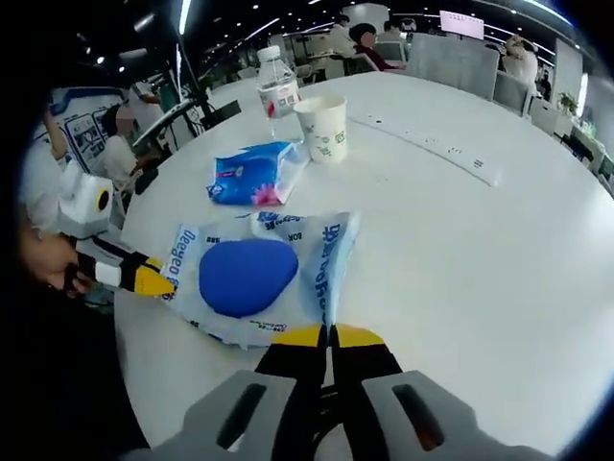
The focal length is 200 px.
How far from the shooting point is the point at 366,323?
5.95 inches

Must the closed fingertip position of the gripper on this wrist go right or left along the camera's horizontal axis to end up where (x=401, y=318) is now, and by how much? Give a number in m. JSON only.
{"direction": "right", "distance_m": 0.053}

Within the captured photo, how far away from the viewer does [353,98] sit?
0.476 m

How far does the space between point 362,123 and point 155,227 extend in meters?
0.447

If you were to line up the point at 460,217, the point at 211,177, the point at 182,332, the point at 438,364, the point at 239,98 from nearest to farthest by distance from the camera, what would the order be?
1. the point at 438,364
2. the point at 182,332
3. the point at 460,217
4. the point at 211,177
5. the point at 239,98

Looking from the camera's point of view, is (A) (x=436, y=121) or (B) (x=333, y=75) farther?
(B) (x=333, y=75)

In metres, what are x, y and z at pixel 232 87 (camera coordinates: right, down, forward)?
(-0.994, -1.607, 1.633)

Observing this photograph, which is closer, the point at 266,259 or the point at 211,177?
the point at 266,259

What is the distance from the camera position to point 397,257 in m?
0.180

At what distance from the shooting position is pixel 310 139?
25.3 cm

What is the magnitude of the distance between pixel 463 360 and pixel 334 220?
180 mm

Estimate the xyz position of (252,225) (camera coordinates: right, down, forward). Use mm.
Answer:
(-80, -10, 220)

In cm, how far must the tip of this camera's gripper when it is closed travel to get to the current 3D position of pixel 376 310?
4.4

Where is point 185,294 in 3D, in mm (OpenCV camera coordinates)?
(-155, 68, 184)

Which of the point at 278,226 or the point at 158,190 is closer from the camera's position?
the point at 278,226

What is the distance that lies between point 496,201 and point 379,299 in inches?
8.41

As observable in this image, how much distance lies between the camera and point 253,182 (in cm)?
25.3

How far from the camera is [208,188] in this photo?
0.891ft

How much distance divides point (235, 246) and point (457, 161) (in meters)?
0.329

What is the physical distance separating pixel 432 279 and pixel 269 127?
458 millimetres

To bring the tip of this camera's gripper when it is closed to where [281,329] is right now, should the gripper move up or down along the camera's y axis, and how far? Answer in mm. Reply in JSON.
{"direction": "down", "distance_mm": 24}

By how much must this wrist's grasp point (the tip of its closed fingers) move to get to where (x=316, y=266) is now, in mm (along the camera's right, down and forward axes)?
(-18, -27, 51)

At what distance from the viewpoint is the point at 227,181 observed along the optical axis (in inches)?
10.51

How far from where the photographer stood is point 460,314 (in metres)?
0.136

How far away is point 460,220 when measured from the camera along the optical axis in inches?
7.52

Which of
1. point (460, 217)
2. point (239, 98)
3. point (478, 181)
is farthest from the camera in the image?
point (239, 98)

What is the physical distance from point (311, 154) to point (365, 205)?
118mm
